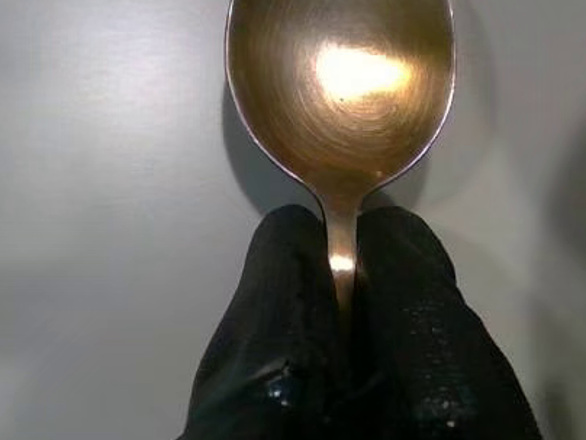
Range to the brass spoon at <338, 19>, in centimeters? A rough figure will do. It's 11 centimeters away.
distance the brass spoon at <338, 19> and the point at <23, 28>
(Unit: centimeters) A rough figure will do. The distance is about 7 centimeters.
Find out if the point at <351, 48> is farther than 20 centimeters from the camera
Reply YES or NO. NO
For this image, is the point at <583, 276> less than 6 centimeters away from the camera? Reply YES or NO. NO
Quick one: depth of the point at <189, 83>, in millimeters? Its depth is about 120 millimeters.
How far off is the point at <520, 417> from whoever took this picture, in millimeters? Somewhere near 62 millimeters.
